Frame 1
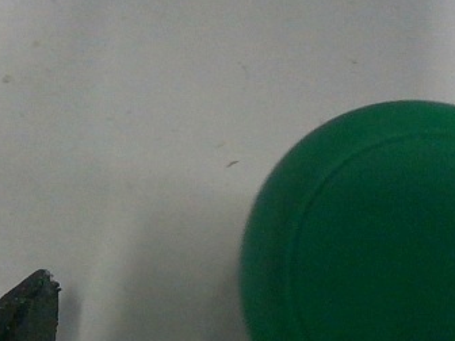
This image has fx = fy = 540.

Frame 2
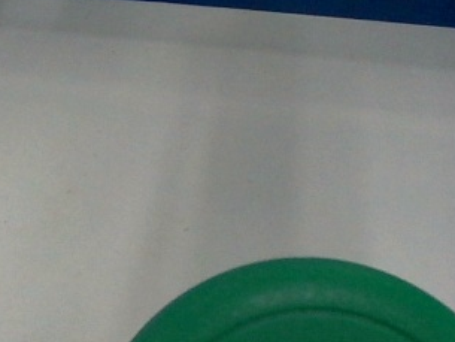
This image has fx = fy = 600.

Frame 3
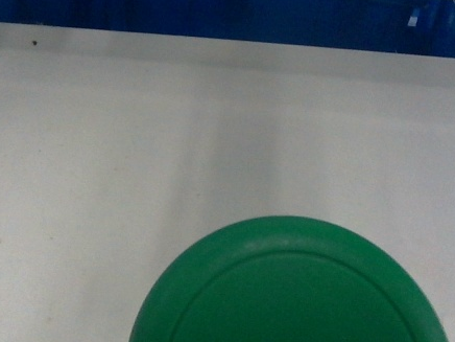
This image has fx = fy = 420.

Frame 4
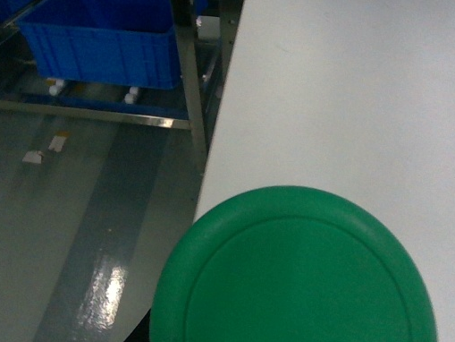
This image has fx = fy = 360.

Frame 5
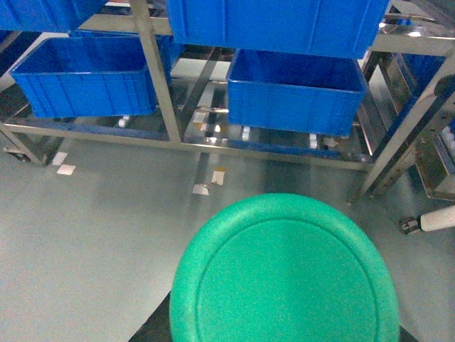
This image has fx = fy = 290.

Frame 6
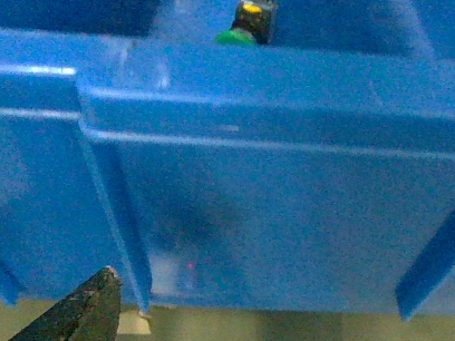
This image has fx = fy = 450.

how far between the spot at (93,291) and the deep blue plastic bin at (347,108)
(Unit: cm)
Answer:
Roughly 6.8 cm in a straight line.
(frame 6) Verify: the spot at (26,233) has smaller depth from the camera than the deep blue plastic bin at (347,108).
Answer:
no
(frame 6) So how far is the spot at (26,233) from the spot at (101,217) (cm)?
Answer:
It's about 3.8 cm.
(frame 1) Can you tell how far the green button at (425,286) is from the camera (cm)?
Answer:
Approximately 6.4 cm.
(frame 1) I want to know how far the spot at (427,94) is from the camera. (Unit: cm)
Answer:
Roughly 13.5 cm from the viewpoint.
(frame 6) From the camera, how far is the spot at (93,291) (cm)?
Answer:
8.9 cm, roughly.
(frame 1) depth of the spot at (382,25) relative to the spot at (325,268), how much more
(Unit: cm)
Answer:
Around 7.6 cm, I think.
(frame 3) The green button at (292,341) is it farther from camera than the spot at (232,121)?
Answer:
no
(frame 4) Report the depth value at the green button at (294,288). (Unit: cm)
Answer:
The depth is 6.9 cm.
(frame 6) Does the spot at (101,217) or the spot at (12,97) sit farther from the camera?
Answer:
That's the spot at (101,217).
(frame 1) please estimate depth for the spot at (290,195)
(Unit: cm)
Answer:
6.6 cm or so.
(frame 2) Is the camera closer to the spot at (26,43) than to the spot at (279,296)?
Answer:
no
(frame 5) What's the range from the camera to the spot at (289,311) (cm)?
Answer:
I'd estimate 7.0 cm.
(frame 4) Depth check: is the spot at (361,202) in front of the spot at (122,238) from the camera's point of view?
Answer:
yes
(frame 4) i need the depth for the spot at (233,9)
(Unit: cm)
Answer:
Its depth is about 67.6 cm.
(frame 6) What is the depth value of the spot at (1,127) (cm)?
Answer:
Estimated at 13.2 cm.
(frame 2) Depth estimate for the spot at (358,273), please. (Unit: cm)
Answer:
7.4 cm.
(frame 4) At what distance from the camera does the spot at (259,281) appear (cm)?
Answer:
Somewhere near 7.1 cm.
